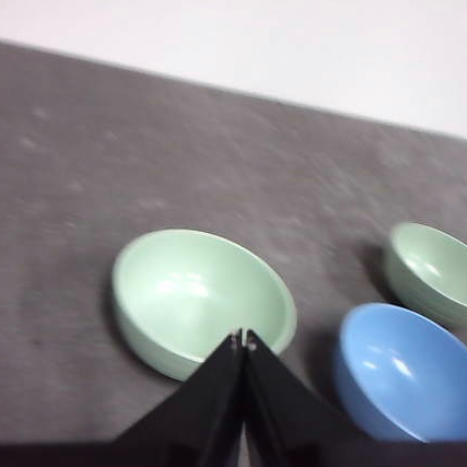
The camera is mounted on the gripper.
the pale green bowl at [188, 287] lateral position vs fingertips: 0.05 metres left
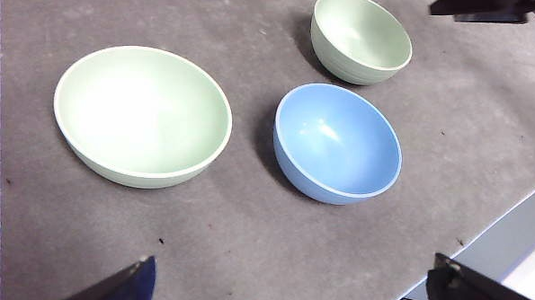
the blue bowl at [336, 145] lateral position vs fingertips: 0.05 metres right
